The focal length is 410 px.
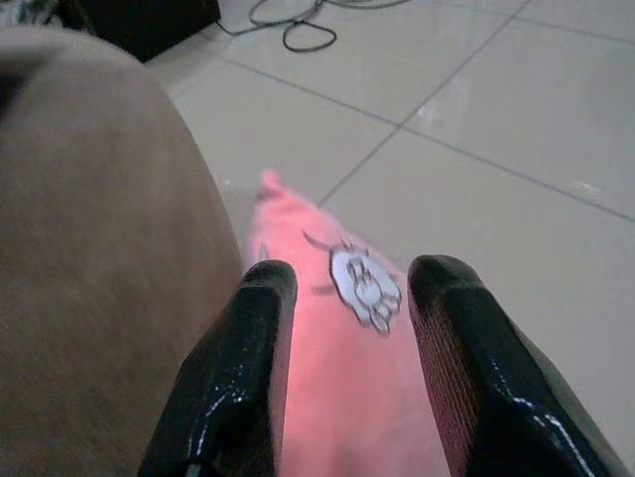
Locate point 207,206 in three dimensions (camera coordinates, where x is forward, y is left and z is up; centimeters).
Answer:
(32.8, 9.0, 2.5)

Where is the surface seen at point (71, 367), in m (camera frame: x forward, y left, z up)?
(0.213, 0.130, -0.068)

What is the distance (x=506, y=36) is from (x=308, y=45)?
0.493m

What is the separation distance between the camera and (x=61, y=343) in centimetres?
21.7

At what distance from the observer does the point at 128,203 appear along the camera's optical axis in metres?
0.278

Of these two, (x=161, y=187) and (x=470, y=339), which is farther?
(x=161, y=187)

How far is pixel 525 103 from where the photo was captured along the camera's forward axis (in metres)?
0.854

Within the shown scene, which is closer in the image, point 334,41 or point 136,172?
point 136,172

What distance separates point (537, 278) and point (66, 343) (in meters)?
0.613

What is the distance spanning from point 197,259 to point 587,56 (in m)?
1.018

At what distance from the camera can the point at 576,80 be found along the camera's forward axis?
87.4cm

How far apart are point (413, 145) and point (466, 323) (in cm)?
79.9

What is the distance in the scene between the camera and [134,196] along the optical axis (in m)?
0.283

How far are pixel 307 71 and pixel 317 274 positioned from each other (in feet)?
2.765

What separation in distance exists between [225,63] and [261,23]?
8.06 inches

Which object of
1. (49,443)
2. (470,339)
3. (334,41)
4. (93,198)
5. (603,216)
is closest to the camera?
(470,339)

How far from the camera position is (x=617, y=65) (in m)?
0.885

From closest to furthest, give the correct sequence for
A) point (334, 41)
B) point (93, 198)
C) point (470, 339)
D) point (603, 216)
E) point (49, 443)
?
point (470, 339)
point (49, 443)
point (93, 198)
point (603, 216)
point (334, 41)

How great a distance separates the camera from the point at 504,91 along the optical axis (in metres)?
0.881

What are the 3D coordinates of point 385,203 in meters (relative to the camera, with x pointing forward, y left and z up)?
(0.751, -0.120, 0.062)

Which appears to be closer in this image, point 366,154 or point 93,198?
point 93,198

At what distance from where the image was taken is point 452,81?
916 millimetres

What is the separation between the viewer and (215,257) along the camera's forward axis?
304 mm
